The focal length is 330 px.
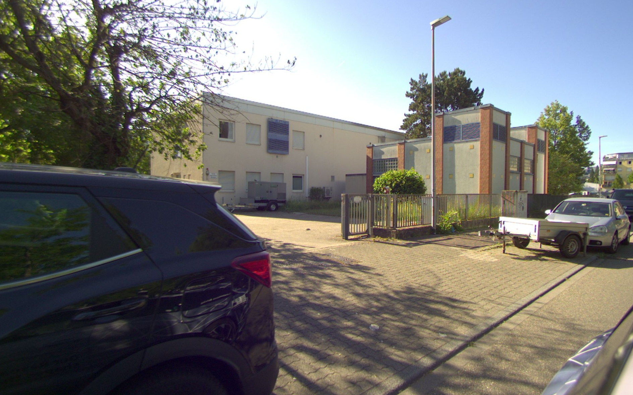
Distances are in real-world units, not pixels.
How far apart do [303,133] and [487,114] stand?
49.6 feet

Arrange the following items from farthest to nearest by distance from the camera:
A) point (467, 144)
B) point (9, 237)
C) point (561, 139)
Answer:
1. point (561, 139)
2. point (467, 144)
3. point (9, 237)

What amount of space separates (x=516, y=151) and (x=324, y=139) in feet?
50.7

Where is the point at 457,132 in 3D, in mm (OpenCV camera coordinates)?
(8428, -3759, 19969)

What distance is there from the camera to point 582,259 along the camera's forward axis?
7.90m

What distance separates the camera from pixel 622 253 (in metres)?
8.88

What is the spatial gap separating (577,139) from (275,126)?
136 ft

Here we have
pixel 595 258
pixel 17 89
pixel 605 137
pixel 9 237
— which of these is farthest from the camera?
pixel 605 137

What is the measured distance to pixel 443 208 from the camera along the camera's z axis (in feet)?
40.2

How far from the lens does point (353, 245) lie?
8.51 m

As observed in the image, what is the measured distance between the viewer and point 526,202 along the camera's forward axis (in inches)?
626

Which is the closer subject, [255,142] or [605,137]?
[255,142]

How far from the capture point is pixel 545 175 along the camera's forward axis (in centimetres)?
2559

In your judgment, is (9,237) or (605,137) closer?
(9,237)

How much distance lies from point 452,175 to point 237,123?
15422 millimetres

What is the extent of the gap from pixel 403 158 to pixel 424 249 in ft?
50.1

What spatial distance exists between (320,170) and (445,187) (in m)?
12.6

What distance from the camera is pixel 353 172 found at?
1320 inches

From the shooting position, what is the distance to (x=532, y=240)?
9.62 m

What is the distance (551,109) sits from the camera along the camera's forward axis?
151ft

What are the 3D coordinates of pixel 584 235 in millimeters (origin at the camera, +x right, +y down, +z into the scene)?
(6607, 908, 8290)

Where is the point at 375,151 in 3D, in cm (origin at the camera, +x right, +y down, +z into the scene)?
(430, -324, 2450)

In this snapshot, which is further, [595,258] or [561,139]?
[561,139]
